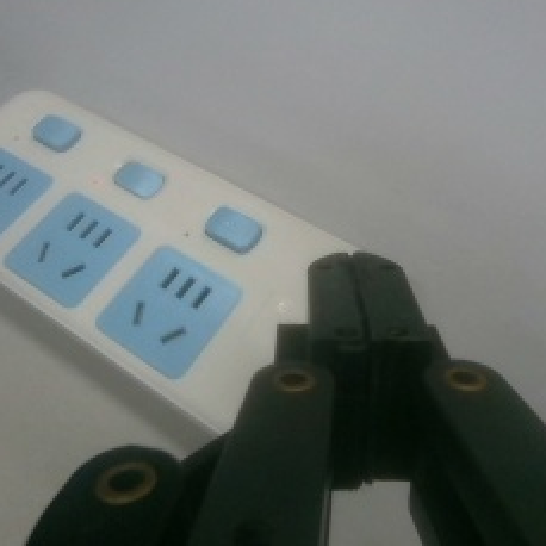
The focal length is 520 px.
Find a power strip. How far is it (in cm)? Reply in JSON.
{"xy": [146, 253], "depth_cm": 16.8}
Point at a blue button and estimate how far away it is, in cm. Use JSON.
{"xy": [232, 230], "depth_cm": 16.9}
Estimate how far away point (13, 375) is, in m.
0.18
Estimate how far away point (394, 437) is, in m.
0.08
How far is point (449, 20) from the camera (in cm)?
26.1
